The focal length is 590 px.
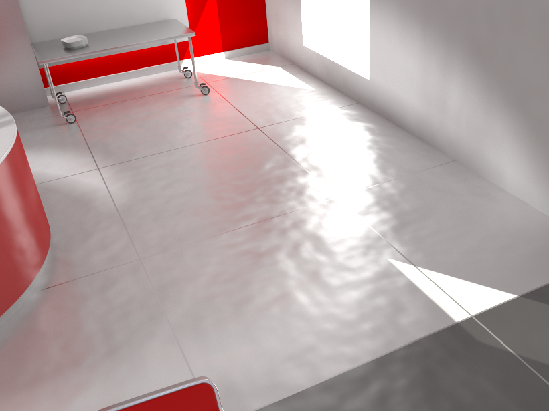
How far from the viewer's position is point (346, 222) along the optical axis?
4.15 m

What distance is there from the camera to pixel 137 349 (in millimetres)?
3252

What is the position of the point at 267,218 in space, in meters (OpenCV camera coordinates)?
(-0.05, 0.10, 4.26)

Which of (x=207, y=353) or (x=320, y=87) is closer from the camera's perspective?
(x=207, y=353)

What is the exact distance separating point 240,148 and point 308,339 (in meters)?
2.48

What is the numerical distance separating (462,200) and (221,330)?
2049mm

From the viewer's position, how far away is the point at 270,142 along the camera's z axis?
211 inches

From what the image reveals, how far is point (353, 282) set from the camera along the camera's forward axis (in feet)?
11.8

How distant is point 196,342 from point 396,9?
3.27m

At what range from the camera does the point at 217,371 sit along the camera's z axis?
121 inches

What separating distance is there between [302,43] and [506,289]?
13.9 ft

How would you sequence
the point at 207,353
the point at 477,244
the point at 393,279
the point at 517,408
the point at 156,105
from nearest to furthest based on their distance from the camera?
the point at 517,408, the point at 207,353, the point at 393,279, the point at 477,244, the point at 156,105

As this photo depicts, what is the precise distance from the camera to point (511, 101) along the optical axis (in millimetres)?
4035

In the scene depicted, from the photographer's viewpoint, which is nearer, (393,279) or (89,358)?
(89,358)

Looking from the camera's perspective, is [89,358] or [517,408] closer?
[517,408]

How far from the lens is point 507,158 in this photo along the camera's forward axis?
13.9 feet

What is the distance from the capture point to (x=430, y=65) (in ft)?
15.5

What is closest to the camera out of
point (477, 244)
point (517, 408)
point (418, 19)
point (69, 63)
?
point (517, 408)

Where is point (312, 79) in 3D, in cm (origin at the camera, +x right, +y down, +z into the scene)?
(43, -141, 665)

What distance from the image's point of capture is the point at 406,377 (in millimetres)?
2928

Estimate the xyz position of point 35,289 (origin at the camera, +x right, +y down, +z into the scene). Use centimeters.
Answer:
(-150, 53, 377)

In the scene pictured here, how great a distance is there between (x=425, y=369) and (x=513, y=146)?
195 centimetres

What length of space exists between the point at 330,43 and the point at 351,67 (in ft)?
2.90
